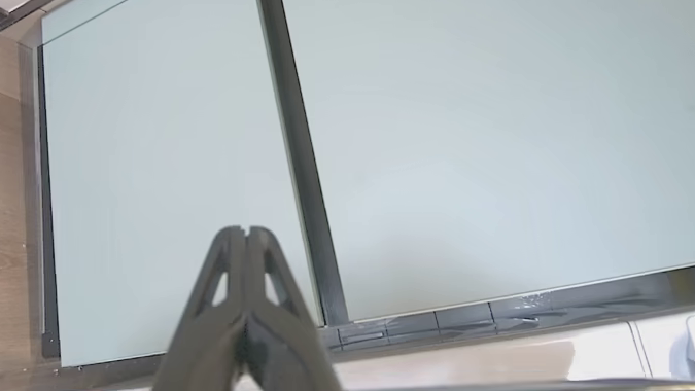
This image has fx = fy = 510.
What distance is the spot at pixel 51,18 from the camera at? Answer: 72.3 cm.
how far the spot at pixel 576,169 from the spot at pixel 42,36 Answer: 75.5 cm.
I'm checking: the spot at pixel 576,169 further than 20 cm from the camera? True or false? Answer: True.
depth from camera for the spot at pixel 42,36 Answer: 72.8 cm.
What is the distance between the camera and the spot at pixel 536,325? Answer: 45.7 cm.
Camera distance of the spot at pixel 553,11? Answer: 49.3 cm.
